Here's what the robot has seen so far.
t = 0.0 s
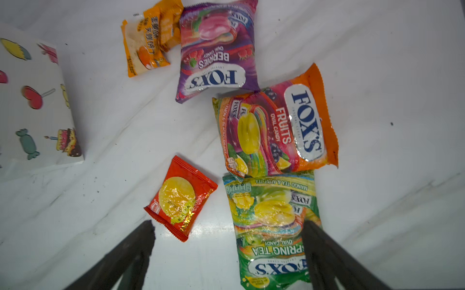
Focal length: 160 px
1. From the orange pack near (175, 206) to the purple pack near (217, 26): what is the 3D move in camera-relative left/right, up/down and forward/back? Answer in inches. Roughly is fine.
3 inches right / 10 inches up / 1 inch back
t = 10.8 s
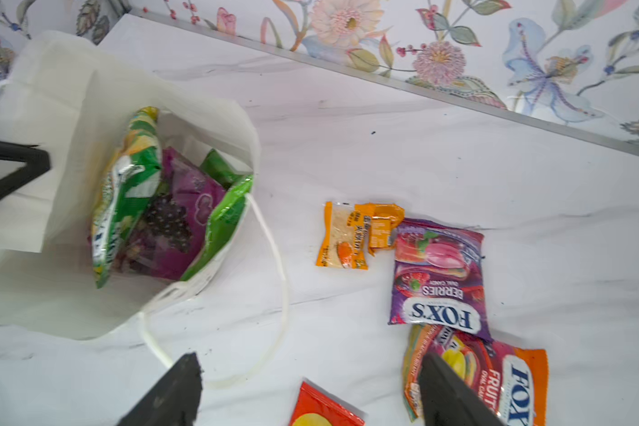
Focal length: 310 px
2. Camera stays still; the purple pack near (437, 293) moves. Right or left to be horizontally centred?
left
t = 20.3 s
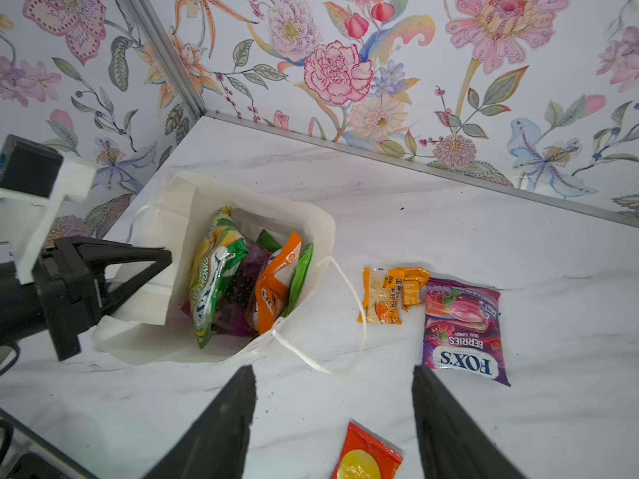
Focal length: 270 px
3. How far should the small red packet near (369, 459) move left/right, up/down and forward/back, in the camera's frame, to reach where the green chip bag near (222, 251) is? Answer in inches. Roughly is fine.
7 inches left / 11 inches up / 3 inches back
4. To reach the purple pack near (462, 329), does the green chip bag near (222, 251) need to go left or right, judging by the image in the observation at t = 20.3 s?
right
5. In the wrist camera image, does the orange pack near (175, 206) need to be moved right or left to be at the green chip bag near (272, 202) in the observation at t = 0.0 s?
right
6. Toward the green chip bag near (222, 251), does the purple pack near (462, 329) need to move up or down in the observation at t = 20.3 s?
up
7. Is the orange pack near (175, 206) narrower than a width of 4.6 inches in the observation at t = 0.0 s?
yes
